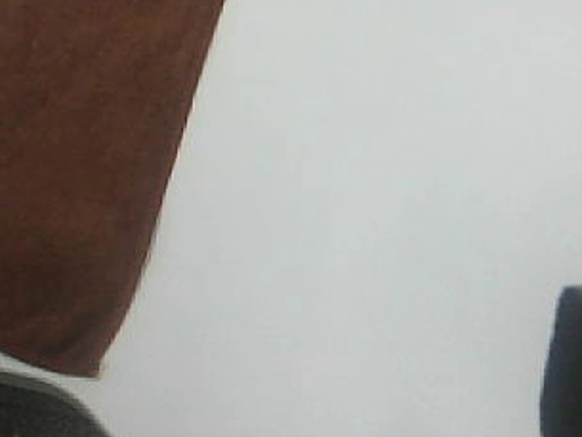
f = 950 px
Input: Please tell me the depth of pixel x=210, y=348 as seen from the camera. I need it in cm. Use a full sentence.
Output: Pixel x=210, y=348 lies at roughly 37.4cm from the camera.
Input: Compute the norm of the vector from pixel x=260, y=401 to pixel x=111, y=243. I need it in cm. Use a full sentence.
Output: The distance separating pixel x=260, y=401 and pixel x=111, y=243 is roughly 8.9cm.
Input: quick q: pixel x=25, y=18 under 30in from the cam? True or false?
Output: True
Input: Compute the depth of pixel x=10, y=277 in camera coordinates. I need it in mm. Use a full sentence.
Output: Relative to the camera, pixel x=10, y=277 sits at a depth of 385mm.
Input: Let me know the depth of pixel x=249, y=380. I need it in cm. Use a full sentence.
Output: Along the camera's viewing axis, pixel x=249, y=380 is 36.8cm out.
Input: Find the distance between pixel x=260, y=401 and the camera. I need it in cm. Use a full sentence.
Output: The distance from the camera to pixel x=260, y=401 is 36.5cm.
